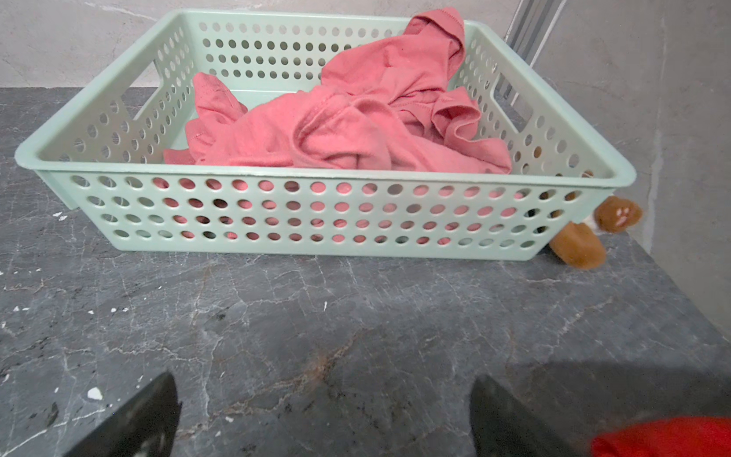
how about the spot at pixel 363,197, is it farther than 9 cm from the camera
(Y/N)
Y

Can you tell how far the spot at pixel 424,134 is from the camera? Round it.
roughly 0.28 m

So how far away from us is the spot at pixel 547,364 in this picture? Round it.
roughly 0.19 m

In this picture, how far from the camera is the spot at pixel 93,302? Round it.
roughly 0.17 m

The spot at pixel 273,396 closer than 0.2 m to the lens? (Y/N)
Y

